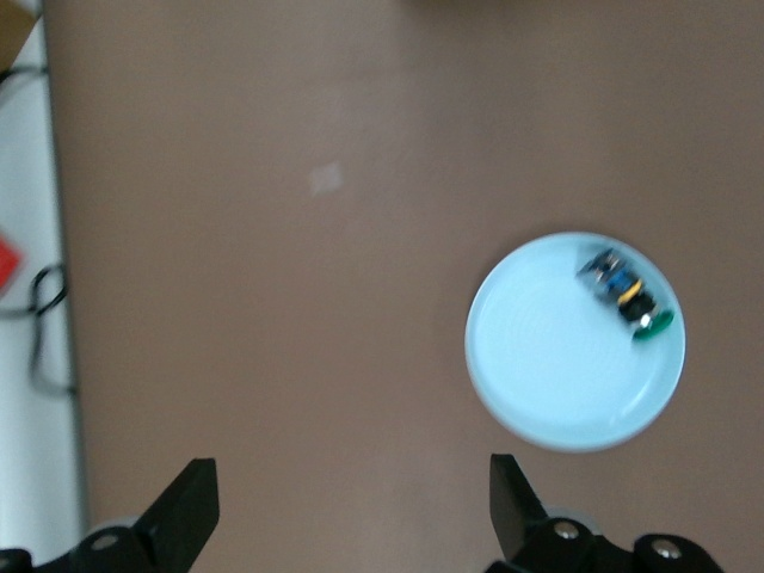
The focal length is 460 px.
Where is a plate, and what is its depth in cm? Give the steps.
Position in the image: (561, 373)
Endpoints: (466, 342), (684, 342)
Size in the image = 684 − 466 = 218 px
Physical size ≈ 18.3 cm
Depth = focal length × physical size / size in the image = 460 × 18.3 / 218 = 38.6 cm
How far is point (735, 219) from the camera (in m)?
0.404
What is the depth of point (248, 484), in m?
0.451
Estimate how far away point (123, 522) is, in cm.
46.5
